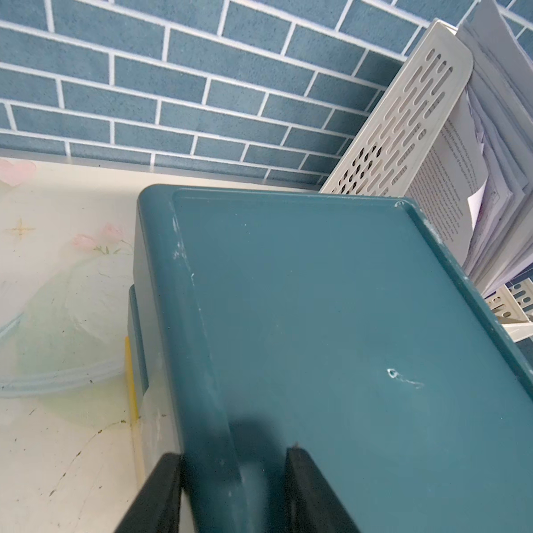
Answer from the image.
<question>Please say distance from gripper finger tip until the white perforated book rack @ <383, 158>.
(A) 0.599m
(B) 0.396m
(C) 0.261m
(D) 0.172m</question>
<answer>B</answer>
